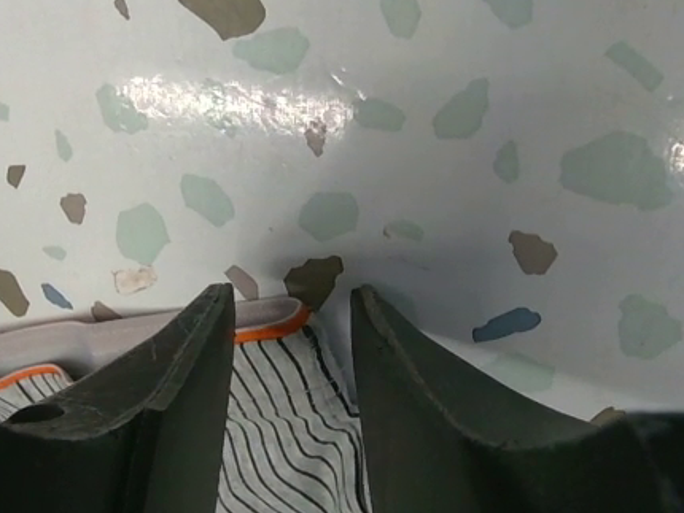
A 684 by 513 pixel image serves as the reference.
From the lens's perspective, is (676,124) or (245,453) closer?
(676,124)

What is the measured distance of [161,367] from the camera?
9.2cm

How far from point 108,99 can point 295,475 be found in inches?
4.72

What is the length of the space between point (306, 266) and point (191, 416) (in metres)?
0.070

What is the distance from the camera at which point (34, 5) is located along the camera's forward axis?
14.1cm

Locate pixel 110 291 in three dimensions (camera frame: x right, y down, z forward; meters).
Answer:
(-0.069, 0.010, 0.182)

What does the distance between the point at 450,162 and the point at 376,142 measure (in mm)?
16

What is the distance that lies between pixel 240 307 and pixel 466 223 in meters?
0.065

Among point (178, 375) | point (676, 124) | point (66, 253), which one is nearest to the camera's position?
point (178, 375)

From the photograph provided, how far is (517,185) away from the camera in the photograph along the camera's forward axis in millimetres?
127

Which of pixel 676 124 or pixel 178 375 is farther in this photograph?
pixel 676 124

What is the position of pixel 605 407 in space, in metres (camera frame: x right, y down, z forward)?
(0.059, 0.034, 0.147)

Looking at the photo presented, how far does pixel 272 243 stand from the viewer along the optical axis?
154 millimetres

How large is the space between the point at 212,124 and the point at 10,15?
59 millimetres

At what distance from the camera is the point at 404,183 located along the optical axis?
0.134 meters

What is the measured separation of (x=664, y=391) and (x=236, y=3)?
12.2 centimetres

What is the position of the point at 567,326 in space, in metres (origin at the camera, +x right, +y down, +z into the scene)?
(0.048, 0.015, 0.139)

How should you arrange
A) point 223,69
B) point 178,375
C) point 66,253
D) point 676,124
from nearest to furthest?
1. point 178,375
2. point 676,124
3. point 223,69
4. point 66,253

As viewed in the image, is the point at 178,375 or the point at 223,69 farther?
the point at 223,69

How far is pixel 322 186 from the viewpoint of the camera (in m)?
0.141

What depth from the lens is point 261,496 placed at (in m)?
0.201

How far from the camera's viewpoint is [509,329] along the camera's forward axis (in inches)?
5.68

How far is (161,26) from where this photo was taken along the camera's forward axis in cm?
13.3
